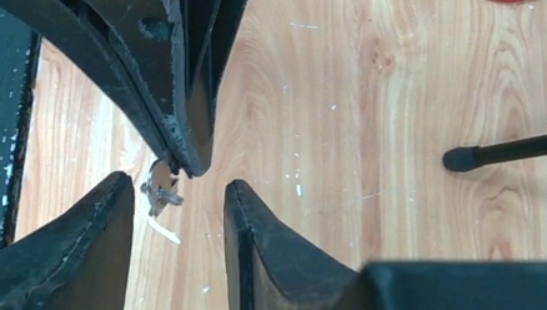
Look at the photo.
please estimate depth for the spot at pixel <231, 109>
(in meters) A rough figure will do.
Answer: 0.42
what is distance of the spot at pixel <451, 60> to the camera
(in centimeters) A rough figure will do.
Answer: 44
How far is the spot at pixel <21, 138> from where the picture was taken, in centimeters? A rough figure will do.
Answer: 40
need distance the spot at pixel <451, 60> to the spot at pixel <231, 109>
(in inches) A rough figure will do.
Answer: 7
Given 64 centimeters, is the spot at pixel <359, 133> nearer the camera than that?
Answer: Yes
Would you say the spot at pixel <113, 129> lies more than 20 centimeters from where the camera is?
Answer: Yes
